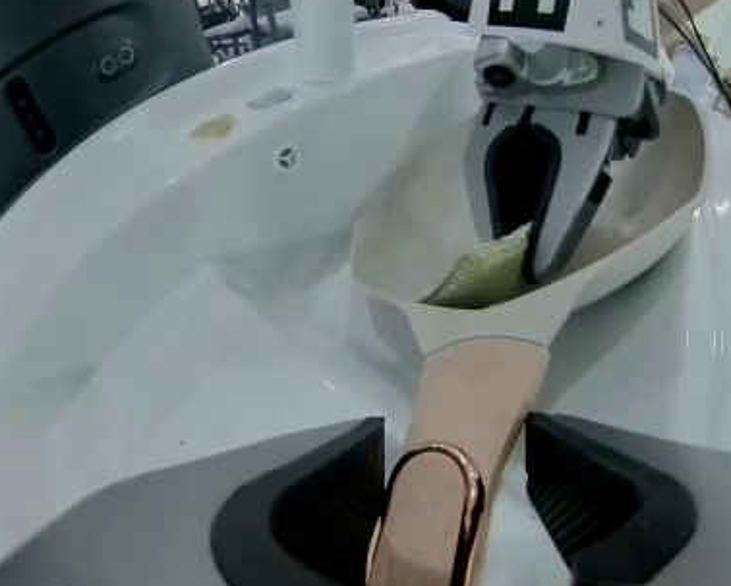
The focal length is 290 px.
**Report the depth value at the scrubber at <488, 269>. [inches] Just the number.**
5.5

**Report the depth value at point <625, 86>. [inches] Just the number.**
3.2

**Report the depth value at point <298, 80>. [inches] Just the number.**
9.7

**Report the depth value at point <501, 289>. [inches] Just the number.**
5.9

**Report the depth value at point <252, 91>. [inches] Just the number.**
9.5

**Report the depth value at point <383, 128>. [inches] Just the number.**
11.3

